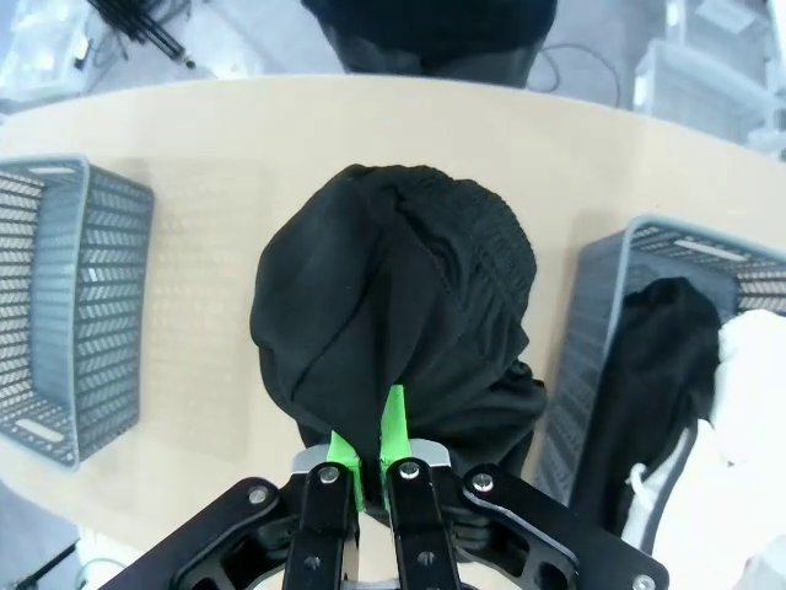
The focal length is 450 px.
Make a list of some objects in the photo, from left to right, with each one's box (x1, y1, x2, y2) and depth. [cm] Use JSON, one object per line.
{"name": "gray plastic basket", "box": [0, 156, 154, 468], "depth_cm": 44.4}
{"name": "gray plastic basket", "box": [535, 216, 786, 505], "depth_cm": 37.7}
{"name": "clear plastic storage box", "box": [634, 39, 782, 145], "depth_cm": 115.0}
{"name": "white cloth garment", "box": [652, 420, 786, 590], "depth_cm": 20.9}
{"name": "white cloth garment", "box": [710, 310, 786, 466], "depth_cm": 22.1}

